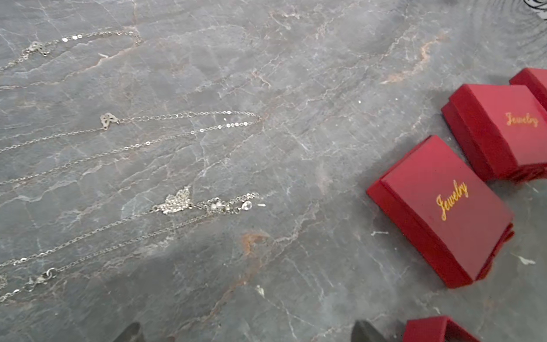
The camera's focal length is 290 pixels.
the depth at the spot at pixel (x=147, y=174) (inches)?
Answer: 7.4 inches
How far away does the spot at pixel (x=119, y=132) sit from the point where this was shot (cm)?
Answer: 19.6 centimeters
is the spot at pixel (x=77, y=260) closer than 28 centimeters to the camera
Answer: yes
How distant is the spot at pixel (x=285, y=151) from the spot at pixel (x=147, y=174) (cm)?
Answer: 10.4 centimeters
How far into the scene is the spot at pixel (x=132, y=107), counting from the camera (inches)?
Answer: 8.2 inches
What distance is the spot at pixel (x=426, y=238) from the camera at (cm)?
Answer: 22.1 centimeters
